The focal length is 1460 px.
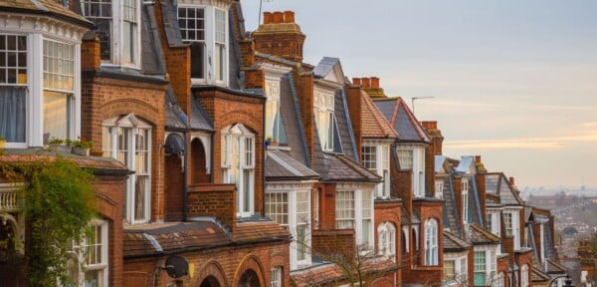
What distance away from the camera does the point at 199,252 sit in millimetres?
30969

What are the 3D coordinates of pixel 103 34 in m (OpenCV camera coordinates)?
(-4.09, -2.29, 30.81)

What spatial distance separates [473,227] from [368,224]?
22.0 metres

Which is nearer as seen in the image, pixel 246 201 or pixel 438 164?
pixel 246 201

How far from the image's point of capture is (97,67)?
2906 centimetres

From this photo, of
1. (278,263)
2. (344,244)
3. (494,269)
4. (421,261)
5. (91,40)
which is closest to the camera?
(91,40)

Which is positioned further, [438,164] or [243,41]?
[438,164]

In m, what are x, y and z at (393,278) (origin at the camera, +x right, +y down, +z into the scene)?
(3.31, 4.70, 51.00)

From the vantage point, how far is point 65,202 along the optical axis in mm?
24016

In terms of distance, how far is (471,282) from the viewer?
66.4 metres

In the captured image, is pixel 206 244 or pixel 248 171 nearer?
pixel 206 244

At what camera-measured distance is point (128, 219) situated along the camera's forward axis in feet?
102

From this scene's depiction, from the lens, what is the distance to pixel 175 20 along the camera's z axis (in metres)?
34.9

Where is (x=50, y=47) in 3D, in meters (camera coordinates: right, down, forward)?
(-4.32, -1.67, 25.47)

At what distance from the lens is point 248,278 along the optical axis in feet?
114

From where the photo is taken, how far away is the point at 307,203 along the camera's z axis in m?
42.6

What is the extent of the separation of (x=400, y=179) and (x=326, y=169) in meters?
10.5

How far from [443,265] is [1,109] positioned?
39.4m

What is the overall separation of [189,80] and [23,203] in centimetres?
1091

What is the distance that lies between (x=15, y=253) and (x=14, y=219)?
54cm

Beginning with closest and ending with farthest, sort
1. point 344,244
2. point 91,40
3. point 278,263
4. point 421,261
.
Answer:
point 91,40 < point 278,263 < point 344,244 < point 421,261

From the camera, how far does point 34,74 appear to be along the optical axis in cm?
2502

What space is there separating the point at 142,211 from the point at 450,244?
34.6 meters
